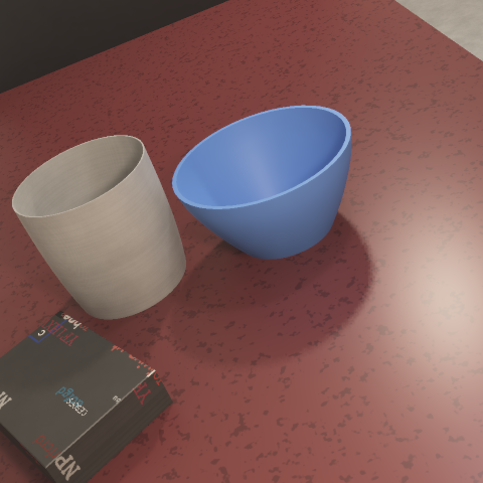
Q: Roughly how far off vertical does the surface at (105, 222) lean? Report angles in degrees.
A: 1
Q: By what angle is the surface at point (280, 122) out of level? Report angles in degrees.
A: 76
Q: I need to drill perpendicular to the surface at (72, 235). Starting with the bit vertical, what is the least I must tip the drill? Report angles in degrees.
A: 89
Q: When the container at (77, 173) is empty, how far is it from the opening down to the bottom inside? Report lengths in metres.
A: 0.134
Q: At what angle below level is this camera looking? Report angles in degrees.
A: 33
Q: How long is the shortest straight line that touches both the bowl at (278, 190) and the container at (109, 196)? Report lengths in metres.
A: 0.011
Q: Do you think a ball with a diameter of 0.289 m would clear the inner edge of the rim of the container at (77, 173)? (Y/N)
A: N.
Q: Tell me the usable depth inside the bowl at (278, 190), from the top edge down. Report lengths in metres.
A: 0.090
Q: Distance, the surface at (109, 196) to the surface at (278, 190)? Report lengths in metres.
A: 0.217
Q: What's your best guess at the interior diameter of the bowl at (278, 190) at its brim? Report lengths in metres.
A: 0.172
